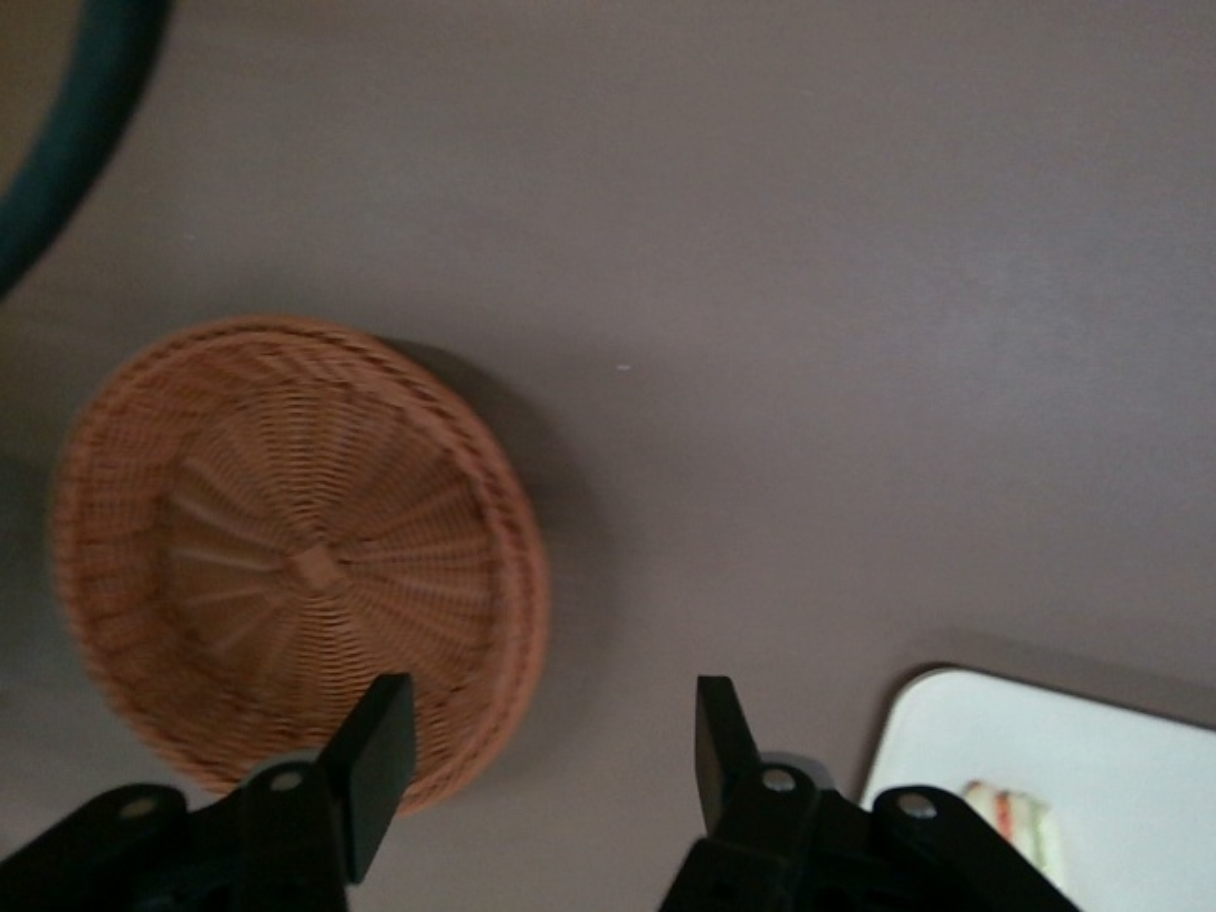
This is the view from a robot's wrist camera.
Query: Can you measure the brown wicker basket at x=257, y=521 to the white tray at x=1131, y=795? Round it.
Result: About 52 cm
